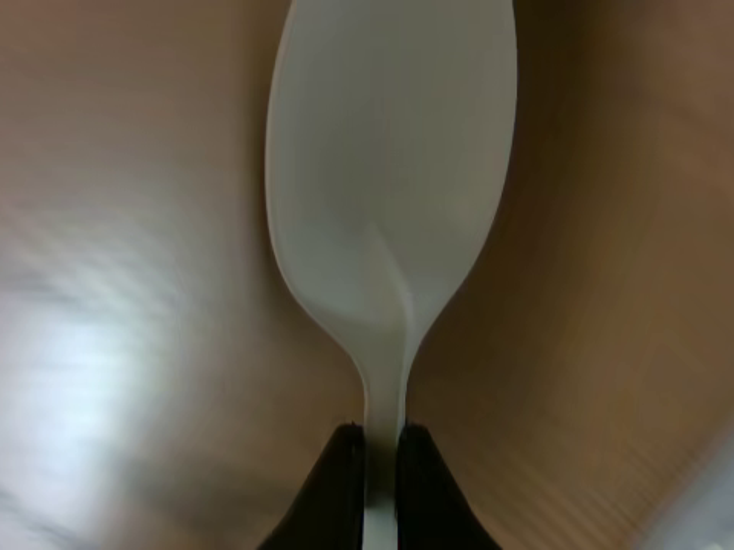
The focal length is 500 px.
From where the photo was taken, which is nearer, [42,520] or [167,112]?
[167,112]

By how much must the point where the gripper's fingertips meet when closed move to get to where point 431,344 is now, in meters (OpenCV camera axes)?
(0.024, -0.008, 0.093)

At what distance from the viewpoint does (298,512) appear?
0.198ft

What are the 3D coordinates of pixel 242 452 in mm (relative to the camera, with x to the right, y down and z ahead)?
(-45, 65, 180)

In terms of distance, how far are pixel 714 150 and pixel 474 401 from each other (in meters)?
0.141

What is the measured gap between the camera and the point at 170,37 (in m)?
0.141

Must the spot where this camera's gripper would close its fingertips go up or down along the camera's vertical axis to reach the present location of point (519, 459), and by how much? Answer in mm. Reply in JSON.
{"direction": "down", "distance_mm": 46}

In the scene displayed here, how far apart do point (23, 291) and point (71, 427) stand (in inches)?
1.87

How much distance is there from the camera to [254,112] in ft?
0.499

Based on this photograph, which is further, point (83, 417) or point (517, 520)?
point (517, 520)

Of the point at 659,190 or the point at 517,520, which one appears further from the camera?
the point at 517,520

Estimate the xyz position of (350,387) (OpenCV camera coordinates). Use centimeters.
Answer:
(-0.6, 4.2, 18.4)

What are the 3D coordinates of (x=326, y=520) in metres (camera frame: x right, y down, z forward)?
(-0.005, 0.030, 0.060)

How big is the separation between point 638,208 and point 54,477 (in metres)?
0.235

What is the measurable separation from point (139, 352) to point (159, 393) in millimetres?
16

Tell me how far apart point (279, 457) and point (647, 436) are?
0.171 m

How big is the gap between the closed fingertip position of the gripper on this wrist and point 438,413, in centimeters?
10.7

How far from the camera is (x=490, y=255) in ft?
0.607

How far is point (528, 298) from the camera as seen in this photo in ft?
0.635

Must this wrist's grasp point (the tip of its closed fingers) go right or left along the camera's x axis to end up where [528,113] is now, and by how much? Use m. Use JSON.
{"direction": "right", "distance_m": 0.057}

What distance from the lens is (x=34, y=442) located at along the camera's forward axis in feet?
0.528

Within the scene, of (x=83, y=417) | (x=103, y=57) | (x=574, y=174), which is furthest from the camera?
(x=574, y=174)

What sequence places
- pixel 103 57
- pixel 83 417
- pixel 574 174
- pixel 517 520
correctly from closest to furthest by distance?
pixel 103 57 < pixel 83 417 < pixel 574 174 < pixel 517 520

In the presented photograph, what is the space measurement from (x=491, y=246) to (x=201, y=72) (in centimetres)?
11.3

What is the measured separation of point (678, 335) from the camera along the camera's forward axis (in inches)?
8.59

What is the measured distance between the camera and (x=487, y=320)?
191mm

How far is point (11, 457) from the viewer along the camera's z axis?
16.0 centimetres
